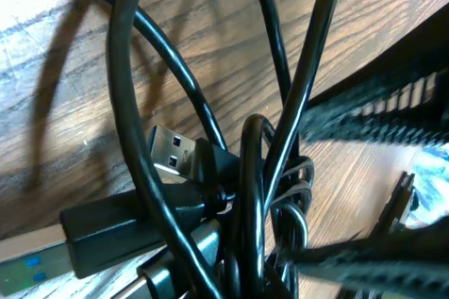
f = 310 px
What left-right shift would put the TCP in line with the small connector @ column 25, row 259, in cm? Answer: 4.1 cm left
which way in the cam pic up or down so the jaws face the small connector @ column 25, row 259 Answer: up
